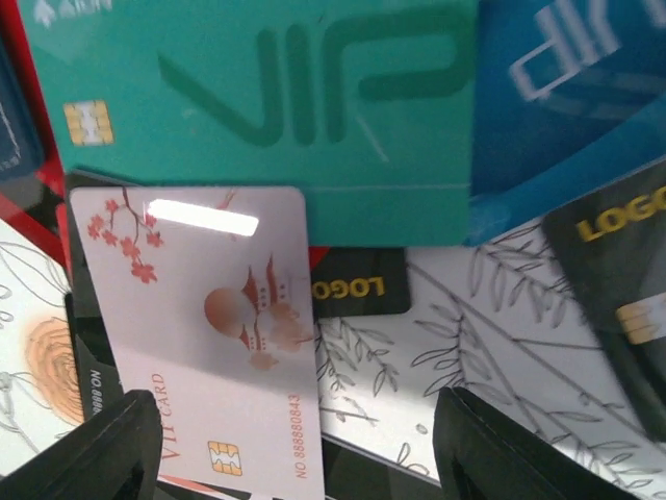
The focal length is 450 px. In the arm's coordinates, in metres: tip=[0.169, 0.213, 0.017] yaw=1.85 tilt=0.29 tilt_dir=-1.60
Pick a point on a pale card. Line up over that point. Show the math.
Pale card: at (198, 257)
Going straight down, the gripper lands at: (311, 390)
Error right in the picture ≈ -0.024 m
Error up in the picture ≈ 0.031 m
Picture right, in the arm's axes = (cos(yaw), sin(yaw)) = (cos(1.85), sin(1.85)) = (-0.276, 0.961)
Picture up, in the arm's axes = (-sin(yaw), cos(yaw)) = (-0.961, -0.276)
Move = error right · picture right + error up · picture up = -0.024 · (-0.276, 0.961) + 0.031 · (-0.961, -0.276) = (-0.023, -0.032) m
Goal = tip + move = (0.169, 0.213) + (-0.023, -0.032) = (0.146, 0.181) m
Length of the move = √((-0.023)² + (-0.032)²) = 0.039 m
Lined up to begin with (within 0.02 m)? 0.039 ≥ 0.02, so no
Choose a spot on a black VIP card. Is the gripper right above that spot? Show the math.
Black VIP card: at (639, 236)
Going straight down, the gripper lands at: (311, 390)
Error right in the picture ≈ 0.057 m
Error up in the picture ≈ 0.040 m
Picture right, in the arm's axes = (cos(yaw), sin(yaw)) = (cos(1.85), sin(1.85)) = (-0.276, 0.961)
Picture up, in the arm's axes = (-sin(yaw), cos(yaw)) = (-0.961, -0.276)
Move = error right · picture right + error up · picture up = 0.057 · (-0.276, 0.961) + 0.040 · (-0.961, -0.276) = (-0.054, 0.044) m
Goal = tip + move = (0.169, 0.213) + (-0.054, 0.044) = (0.115, 0.257) m
Length of the move = √((-0.054)² + 0.044²) = 0.070 m
Lined up (within 0.02 m)? 0.070 ≥ 0.02, so no
